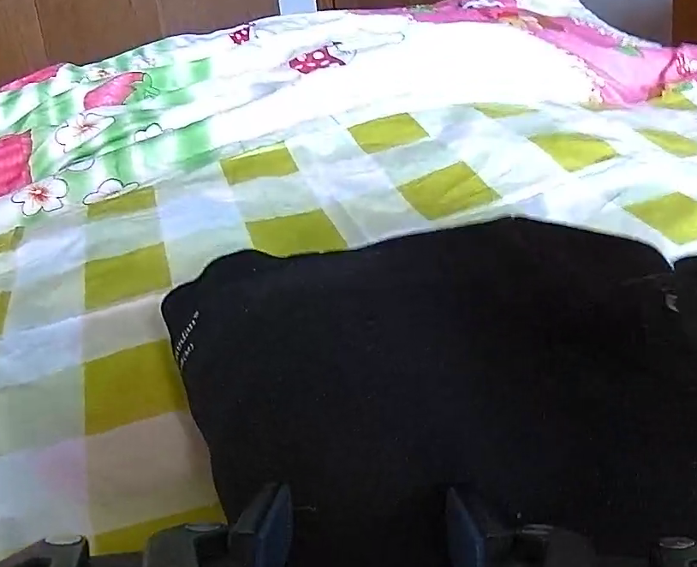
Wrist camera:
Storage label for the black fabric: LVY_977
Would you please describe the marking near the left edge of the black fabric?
It has small, light-coloured lettering near its left edge.
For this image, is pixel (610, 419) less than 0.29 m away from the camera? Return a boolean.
True
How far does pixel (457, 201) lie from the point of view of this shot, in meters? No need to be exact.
Approximately 0.41 m.
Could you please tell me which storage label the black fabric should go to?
LVY_977
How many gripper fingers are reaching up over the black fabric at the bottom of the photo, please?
There are two gripper fingers.
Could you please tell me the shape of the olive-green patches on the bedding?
Roughly square or rectangular
